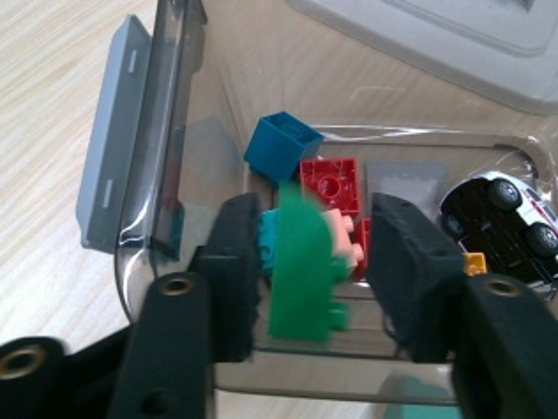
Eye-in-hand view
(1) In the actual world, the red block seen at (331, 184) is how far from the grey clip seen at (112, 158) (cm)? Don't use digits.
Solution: Twelve centimetres.
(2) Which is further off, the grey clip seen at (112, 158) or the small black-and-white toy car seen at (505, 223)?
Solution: The small black-and-white toy car.
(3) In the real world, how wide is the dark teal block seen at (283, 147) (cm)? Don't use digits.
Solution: Three centimetres.
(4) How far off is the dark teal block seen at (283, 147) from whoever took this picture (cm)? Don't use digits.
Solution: Twenty-one centimetres.
